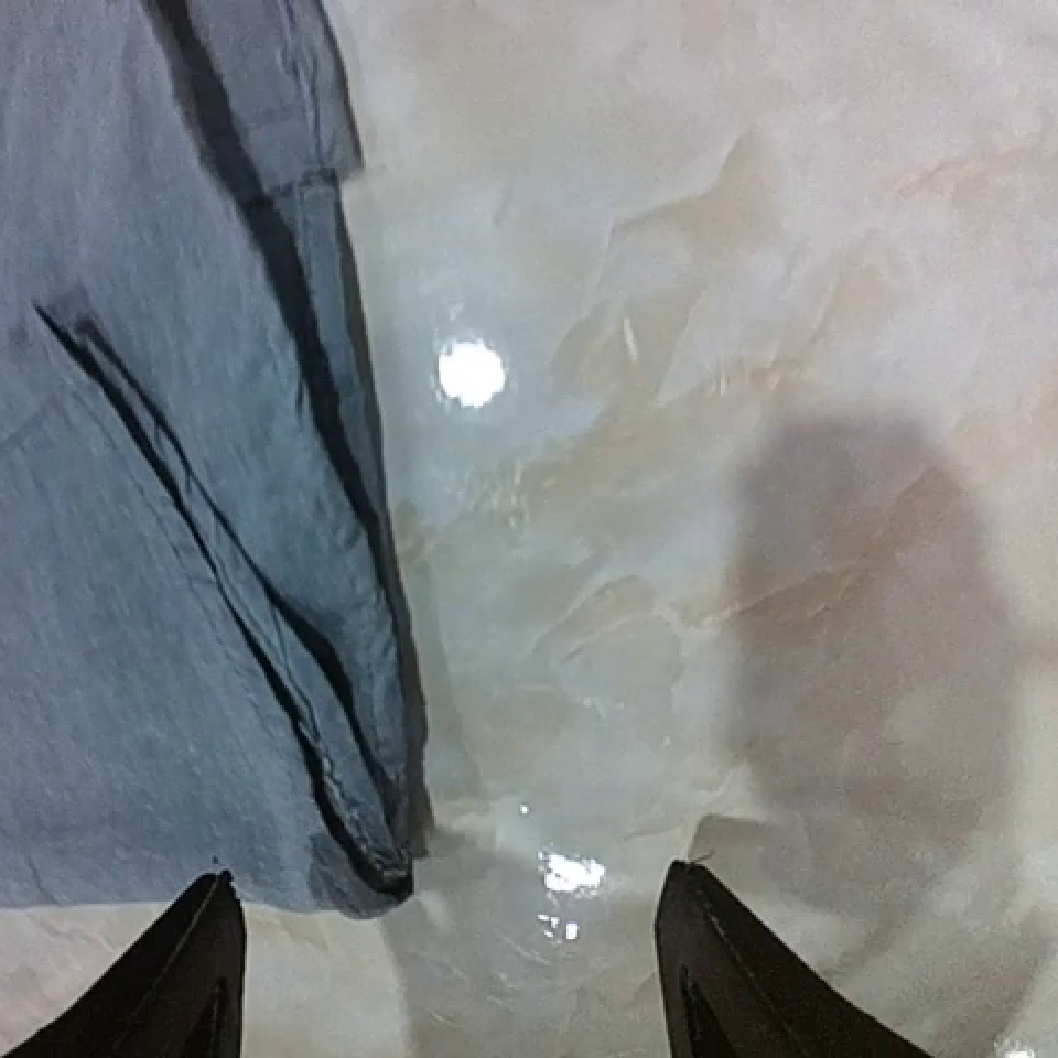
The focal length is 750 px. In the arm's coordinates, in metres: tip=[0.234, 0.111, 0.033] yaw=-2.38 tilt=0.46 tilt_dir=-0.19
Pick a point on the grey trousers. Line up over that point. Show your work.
Grey trousers: at (69, 644)
Spot straight below the gripper: (493, 830)
Offset right in the picture ≈ -0.081 m
Offset up in the picture ≈ 0.029 m
Picture right, in the arm's axes = (cos(yaw), sin(yaw)) = (cos(-2.38), sin(-2.38)) = (-0.724, -0.690)
Picture up, in the arm's axes = (-sin(yaw), cos(yaw)) = (0.690, -0.724)
Move = offset right × picture right + offset up × picture up = -0.081 × (-0.724, -0.690) + 0.029 × (0.690, -0.724) = (0.079, 0.035) m
Goal = tip + move = (0.234, 0.111) + (0.079, 0.035) = (0.313, 0.146) m
Distance to move = √(0.079² + 0.035²) = 0.086 m
Lined up to begin with (within 0.02 m)? 0.086 ≥ 0.02, so no
